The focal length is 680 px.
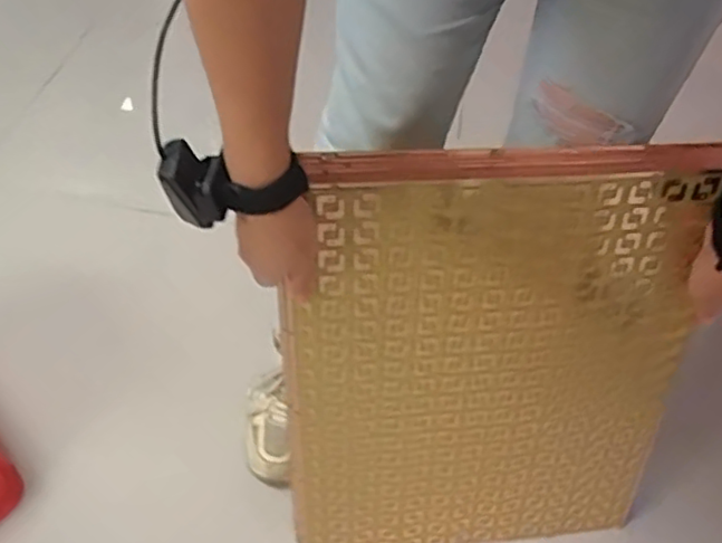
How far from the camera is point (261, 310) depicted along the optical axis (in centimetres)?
111.5

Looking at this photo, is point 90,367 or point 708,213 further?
point 90,367

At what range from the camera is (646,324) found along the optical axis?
64.1 cm

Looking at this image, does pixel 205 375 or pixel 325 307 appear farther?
pixel 205 375

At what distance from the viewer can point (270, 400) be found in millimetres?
864

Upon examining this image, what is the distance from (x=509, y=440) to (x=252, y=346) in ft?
1.633

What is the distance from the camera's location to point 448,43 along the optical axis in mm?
573

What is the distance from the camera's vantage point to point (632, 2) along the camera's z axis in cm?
50.9

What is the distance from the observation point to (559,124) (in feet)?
1.830

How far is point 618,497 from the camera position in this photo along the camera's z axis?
79.5 centimetres

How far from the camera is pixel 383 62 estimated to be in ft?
1.852

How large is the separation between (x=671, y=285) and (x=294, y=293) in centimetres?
34.4

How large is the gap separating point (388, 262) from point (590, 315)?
0.677 feet

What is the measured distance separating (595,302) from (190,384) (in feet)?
2.126

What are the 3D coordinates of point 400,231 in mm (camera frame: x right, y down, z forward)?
(32, -32, 555)

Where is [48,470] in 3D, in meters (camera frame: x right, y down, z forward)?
(-0.419, 0.268, 0.936)

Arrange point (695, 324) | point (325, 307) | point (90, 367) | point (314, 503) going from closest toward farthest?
point (325, 307), point (695, 324), point (314, 503), point (90, 367)

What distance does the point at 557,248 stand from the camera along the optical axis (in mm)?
583

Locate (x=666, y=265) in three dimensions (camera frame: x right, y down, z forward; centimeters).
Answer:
(27.5, -0.5, 60.1)

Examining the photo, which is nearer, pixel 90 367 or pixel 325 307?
pixel 325 307

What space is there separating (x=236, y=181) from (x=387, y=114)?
17.6 centimetres

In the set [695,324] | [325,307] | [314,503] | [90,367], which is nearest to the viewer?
[325,307]

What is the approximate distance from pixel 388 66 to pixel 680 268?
1.037 ft
